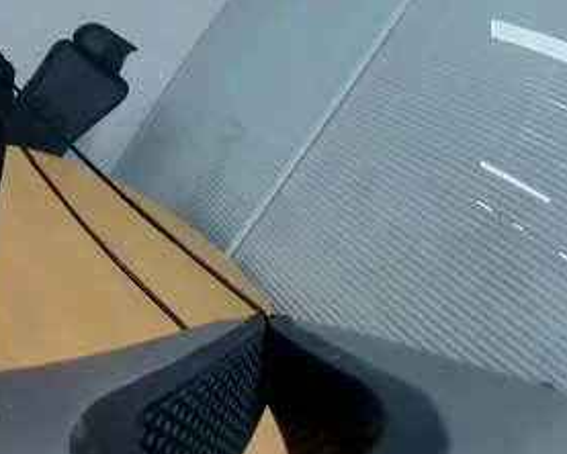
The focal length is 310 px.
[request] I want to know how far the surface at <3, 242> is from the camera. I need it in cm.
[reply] It's about 41.2 centimeters away.
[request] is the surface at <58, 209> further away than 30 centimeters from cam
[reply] yes
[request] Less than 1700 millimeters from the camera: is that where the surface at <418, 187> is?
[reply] yes
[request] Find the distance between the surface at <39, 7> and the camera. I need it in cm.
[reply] The depth is 97.6 centimeters.
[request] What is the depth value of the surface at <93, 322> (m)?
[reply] 0.443 meters from the camera.
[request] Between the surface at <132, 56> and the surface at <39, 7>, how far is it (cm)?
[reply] Estimated: 53.4 centimeters.
